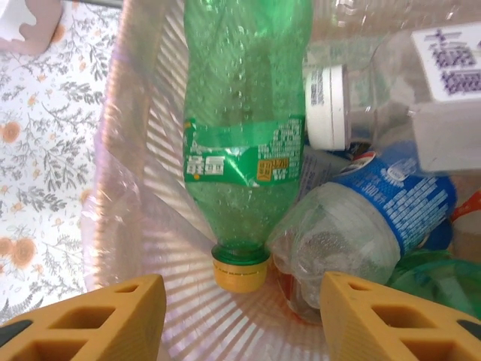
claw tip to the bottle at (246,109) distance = 3 inches
